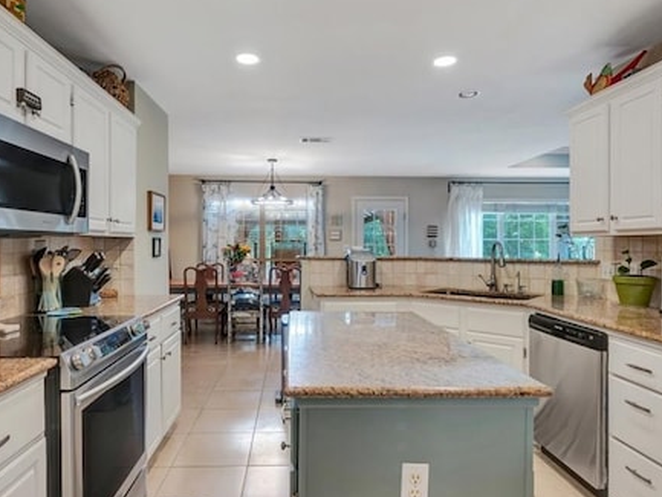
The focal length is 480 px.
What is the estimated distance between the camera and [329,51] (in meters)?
2.82

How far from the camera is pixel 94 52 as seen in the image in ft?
8.90

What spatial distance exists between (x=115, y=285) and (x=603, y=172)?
318cm

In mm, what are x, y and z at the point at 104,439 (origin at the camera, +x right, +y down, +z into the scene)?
(-878, 739, 1794)

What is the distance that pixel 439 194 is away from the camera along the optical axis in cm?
834

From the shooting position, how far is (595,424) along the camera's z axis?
2456 mm

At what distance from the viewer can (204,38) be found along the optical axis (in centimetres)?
259

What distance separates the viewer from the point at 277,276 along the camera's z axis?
721 centimetres

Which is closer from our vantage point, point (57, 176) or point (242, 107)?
point (57, 176)

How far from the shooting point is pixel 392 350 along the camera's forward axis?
5.74ft

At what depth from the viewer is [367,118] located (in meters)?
4.38

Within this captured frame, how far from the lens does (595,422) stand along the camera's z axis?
2.46 metres

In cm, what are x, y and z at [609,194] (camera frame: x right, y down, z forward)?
(162, -31, 291)

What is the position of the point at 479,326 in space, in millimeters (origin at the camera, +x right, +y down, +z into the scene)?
(1054, 560, 3510)

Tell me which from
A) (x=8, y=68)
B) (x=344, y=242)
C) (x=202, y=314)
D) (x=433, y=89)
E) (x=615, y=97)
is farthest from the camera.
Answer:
(x=344, y=242)

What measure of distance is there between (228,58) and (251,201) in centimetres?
518

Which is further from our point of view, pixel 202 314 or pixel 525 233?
pixel 525 233

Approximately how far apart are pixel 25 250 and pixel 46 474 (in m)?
1.41

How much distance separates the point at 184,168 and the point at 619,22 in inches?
236

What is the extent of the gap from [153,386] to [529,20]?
275 centimetres

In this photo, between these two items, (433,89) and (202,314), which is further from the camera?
(202,314)

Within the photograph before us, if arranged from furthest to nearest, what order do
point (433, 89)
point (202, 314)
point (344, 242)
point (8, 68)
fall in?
1. point (344, 242)
2. point (202, 314)
3. point (433, 89)
4. point (8, 68)

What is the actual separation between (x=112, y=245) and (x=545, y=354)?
2.86m
